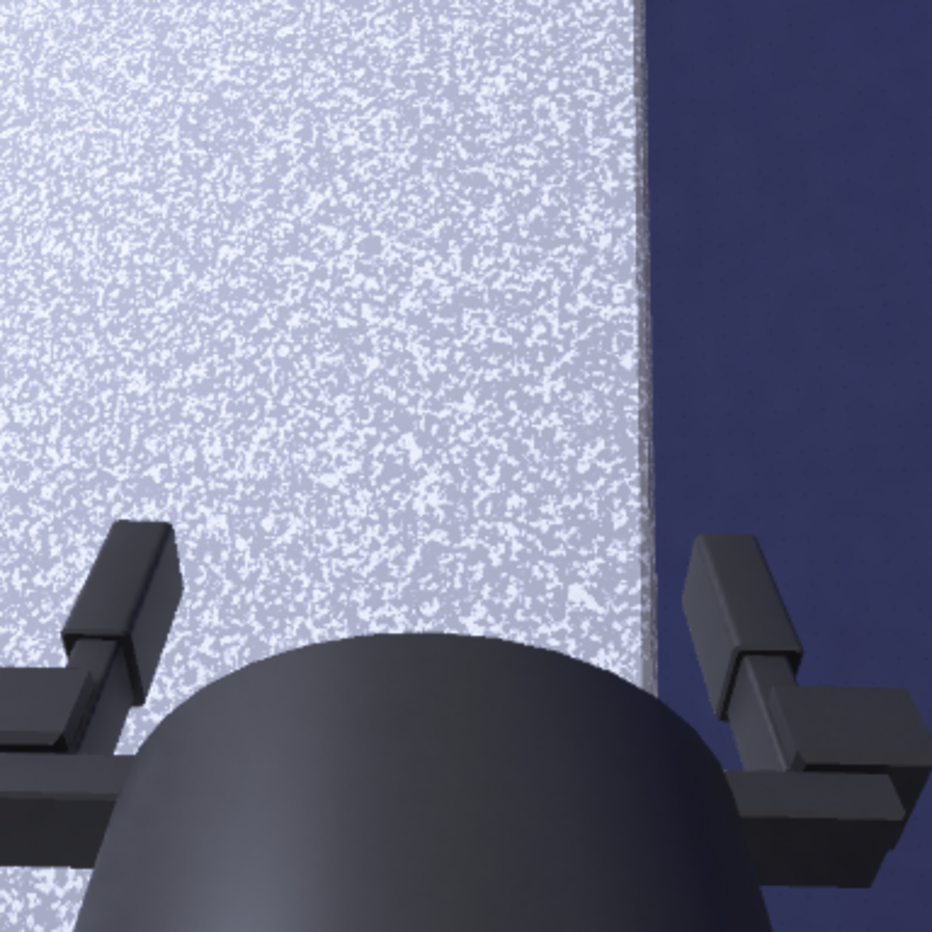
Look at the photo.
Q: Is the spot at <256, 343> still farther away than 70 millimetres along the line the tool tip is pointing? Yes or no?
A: yes
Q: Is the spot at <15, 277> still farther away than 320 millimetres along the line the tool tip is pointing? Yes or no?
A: no
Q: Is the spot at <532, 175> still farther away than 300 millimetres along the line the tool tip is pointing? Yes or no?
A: no
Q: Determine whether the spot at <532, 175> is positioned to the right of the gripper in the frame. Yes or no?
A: yes
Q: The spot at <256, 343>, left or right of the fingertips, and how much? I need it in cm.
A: Approximately 5.2 centimetres to the left.
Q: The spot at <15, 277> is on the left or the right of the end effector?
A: Left, that's it.
